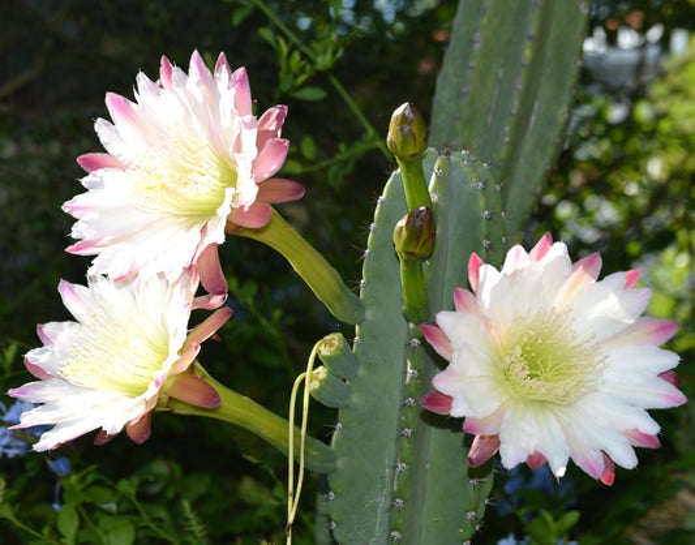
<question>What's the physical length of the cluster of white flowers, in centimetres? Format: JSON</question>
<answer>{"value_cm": 23}</answer>
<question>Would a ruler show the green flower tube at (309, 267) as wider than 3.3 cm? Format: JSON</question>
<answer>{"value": false}</answer>
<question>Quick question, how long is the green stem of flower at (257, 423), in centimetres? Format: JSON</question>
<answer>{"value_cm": 10}</answer>
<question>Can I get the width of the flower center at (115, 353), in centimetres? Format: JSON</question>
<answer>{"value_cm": 6}</answer>
